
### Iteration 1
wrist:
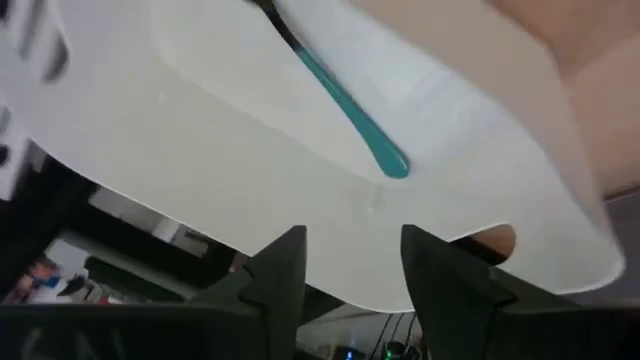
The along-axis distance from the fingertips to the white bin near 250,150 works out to 8.2 cm.
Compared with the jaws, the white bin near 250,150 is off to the left.

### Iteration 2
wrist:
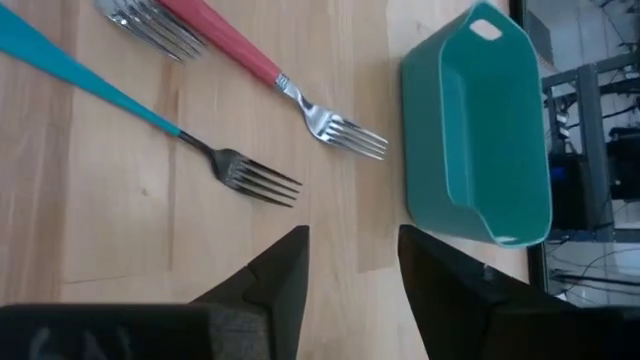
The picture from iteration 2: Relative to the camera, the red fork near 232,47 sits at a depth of 19.9 cm.

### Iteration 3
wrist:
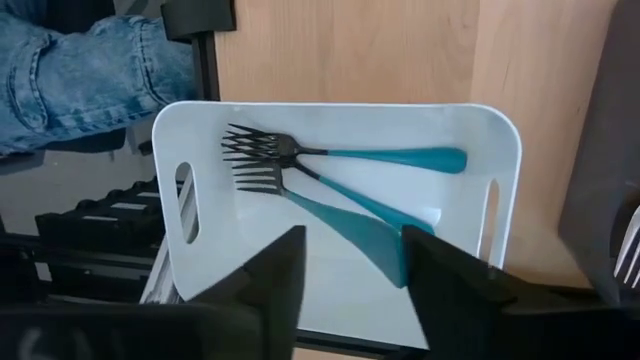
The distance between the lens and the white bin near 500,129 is 15.0 cm.

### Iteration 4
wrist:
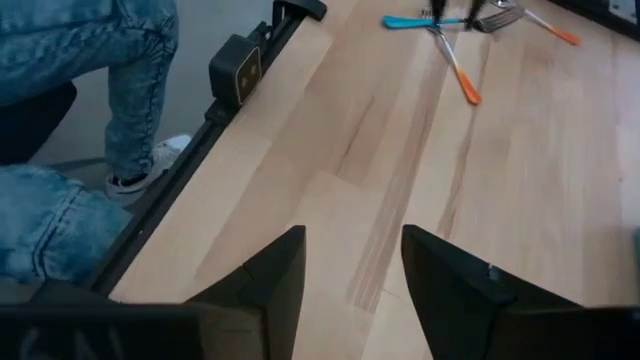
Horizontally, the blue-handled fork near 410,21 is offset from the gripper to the right.
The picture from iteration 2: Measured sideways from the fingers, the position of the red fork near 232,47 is 6.6 cm to the left.
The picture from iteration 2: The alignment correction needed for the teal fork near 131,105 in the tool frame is 10.8 cm to the left and 3.4 cm up.
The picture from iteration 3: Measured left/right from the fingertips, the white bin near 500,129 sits 7.2 cm to the right.
